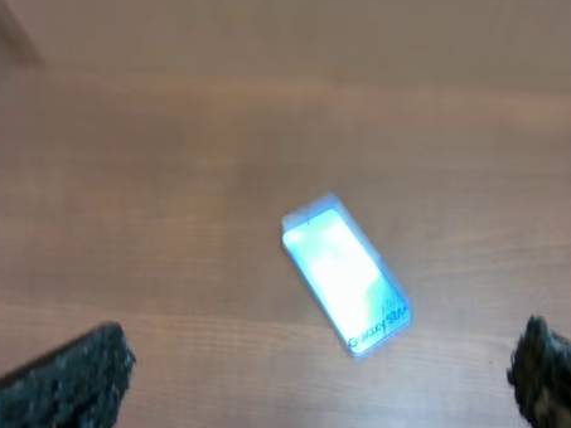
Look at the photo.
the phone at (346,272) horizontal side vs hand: Right.
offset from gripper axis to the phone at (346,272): 1.8 cm to the right, 19.1 cm down.
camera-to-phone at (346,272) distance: 44.4 cm.
